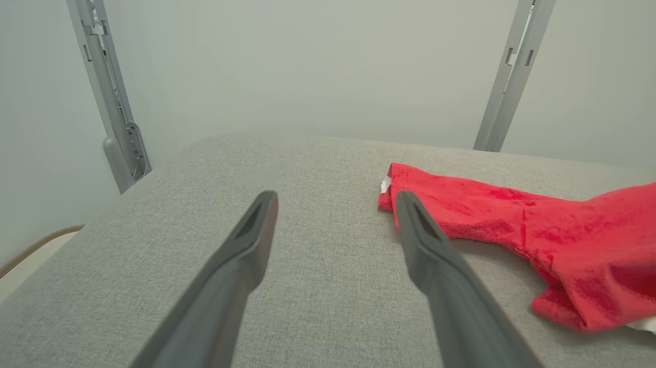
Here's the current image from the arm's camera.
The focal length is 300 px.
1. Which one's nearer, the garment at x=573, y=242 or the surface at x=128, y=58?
garment at x=573, y=242
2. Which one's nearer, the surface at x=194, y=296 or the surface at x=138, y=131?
surface at x=194, y=296
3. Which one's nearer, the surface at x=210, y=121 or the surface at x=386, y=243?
surface at x=386, y=243
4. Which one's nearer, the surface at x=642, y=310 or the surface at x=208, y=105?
surface at x=642, y=310
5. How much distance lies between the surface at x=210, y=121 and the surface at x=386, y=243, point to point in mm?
702
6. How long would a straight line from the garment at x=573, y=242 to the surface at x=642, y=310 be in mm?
68
